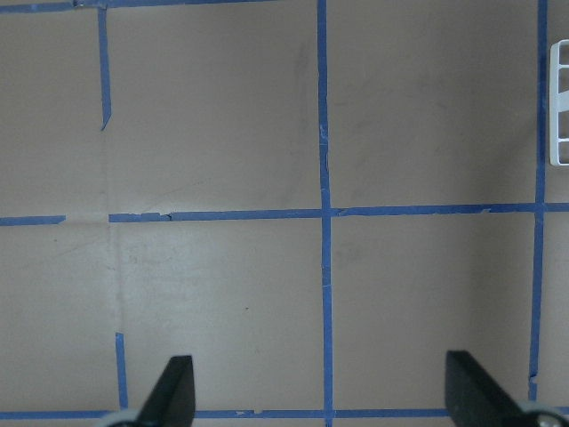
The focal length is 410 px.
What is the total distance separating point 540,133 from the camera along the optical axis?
0.454 m

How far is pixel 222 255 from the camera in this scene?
47.9 centimetres

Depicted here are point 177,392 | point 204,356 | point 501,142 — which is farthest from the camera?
point 204,356

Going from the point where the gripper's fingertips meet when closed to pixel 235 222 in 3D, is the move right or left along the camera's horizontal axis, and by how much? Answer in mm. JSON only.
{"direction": "left", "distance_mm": 70}

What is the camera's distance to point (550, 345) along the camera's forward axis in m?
0.475

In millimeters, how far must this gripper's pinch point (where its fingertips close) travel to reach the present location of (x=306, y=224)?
315

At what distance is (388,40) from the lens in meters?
0.450

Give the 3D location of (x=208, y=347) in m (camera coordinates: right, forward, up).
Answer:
(-0.092, 0.490, -0.158)

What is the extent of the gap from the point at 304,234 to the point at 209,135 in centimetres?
15.5

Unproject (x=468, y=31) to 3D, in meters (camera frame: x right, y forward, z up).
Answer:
(0.197, 0.446, 0.197)

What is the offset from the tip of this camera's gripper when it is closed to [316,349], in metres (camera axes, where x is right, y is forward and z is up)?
(0.024, 0.325, -0.101)

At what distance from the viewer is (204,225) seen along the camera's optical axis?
476 millimetres

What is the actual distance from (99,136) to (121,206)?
0.083m

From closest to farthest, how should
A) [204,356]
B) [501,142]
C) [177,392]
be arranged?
[177,392] → [501,142] → [204,356]

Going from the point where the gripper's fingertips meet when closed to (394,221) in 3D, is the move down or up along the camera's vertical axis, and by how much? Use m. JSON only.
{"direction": "up", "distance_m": 0.049}

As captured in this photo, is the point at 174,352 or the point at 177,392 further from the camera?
the point at 174,352

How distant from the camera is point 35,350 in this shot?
1.631ft

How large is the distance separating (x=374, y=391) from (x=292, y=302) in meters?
0.145

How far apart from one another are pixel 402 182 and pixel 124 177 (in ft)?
1.034

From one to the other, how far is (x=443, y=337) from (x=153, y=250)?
351 mm

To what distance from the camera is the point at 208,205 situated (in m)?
0.474

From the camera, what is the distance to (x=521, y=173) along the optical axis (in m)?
0.458

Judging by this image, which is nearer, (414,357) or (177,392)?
(177,392)

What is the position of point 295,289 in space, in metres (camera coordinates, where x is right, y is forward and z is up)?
(0.011, 0.479, -0.088)

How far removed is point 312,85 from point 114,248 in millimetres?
294

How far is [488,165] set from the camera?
1.505ft
